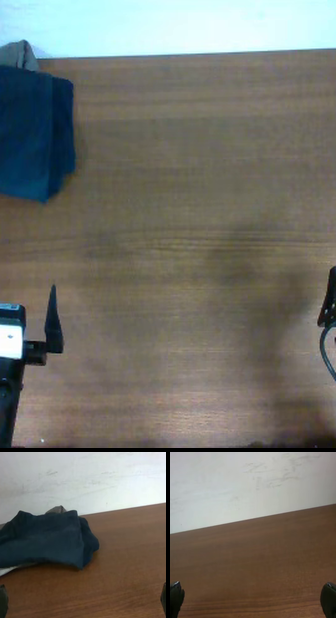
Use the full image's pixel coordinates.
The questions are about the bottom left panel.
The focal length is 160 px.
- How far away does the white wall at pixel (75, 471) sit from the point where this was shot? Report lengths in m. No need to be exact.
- 0.55m
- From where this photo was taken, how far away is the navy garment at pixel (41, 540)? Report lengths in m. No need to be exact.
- 0.40m
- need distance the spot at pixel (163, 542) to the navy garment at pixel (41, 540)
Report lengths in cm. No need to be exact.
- 32cm
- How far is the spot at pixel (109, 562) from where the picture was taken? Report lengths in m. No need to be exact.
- 0.37m
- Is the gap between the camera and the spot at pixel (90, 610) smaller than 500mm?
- yes
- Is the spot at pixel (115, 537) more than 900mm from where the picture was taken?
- no
